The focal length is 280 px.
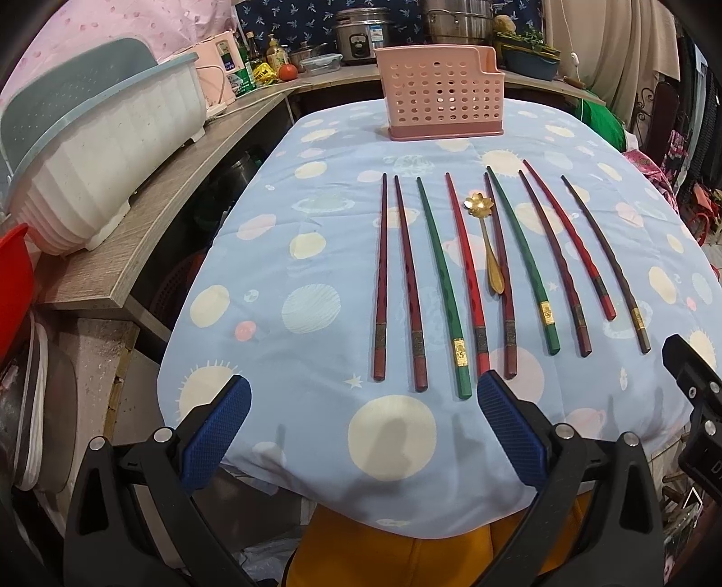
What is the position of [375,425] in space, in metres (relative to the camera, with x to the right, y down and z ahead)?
(0.008, 0.079, 0.153)

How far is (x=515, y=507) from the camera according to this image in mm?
105

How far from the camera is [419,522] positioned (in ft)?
0.380

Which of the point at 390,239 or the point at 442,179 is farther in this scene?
the point at 442,179

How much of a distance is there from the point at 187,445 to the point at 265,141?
83.1 centimetres

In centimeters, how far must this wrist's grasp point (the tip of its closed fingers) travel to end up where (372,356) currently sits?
5.2

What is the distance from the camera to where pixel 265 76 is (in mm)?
806

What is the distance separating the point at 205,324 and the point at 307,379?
0.382ft

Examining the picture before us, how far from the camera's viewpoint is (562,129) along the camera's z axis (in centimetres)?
35.9

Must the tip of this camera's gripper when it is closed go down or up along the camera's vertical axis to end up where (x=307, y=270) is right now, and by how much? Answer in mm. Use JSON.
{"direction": "up", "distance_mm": 54}

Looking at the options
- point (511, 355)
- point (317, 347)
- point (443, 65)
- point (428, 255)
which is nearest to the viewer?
point (511, 355)

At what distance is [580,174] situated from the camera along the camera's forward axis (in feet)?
0.867

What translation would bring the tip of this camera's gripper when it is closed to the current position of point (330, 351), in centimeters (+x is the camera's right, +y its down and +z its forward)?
(-2.1, 0.5, 5.7)

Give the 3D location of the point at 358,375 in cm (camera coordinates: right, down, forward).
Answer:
(-0.2, 5.3, 17.5)

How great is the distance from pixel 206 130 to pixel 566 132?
0.726 meters

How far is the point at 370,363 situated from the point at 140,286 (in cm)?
61.5

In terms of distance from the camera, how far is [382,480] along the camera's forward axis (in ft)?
0.436

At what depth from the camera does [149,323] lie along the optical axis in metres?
0.265

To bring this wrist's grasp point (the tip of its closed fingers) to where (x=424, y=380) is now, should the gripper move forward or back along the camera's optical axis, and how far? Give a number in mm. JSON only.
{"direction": "forward", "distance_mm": 31}

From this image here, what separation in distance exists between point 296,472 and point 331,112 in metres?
0.642

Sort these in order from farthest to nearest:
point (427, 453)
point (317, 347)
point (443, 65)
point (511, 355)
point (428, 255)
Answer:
point (443, 65) > point (428, 255) > point (317, 347) > point (511, 355) > point (427, 453)

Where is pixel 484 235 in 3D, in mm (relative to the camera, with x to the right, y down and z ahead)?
(110, -51, 228)

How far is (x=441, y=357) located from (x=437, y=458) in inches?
2.58

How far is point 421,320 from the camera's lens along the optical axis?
0.188m

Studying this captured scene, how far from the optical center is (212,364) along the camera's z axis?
19.5cm

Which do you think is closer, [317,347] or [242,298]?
[317,347]

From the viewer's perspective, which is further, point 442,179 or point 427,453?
point 442,179
